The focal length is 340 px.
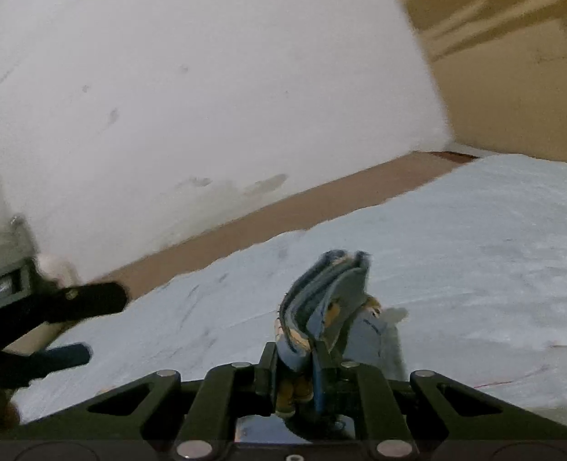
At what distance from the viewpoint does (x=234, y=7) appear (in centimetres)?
127.5

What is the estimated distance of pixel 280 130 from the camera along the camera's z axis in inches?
55.98

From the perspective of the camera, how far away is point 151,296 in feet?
2.356

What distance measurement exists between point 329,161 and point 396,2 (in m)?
0.815

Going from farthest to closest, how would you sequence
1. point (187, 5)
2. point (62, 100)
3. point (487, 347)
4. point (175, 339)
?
point (62, 100) → point (187, 5) → point (175, 339) → point (487, 347)

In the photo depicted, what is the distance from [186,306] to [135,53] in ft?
4.501

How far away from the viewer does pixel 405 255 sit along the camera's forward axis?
406 millimetres

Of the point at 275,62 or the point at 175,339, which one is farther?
the point at 275,62

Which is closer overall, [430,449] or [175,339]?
[430,449]

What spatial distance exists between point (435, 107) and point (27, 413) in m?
1.682

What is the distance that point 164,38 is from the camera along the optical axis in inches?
52.43

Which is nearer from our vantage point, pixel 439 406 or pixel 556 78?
pixel 439 406

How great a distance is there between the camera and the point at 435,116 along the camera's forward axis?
1328mm

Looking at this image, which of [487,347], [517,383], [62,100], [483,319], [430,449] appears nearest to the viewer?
[430,449]

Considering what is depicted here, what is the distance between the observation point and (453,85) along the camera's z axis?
3.599 feet

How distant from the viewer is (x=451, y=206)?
0.468 metres

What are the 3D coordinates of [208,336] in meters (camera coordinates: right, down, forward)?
(-0.101, 0.140, 0.431)

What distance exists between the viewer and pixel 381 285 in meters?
0.368

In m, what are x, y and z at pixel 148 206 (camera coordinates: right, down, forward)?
(-0.657, -0.128, 1.571)

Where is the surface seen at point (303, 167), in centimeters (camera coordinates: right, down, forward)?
(8.4, -27.4, 145.9)

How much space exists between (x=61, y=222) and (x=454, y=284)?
77.26 inches

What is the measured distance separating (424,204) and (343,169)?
948 mm

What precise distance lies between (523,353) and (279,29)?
58.19 inches
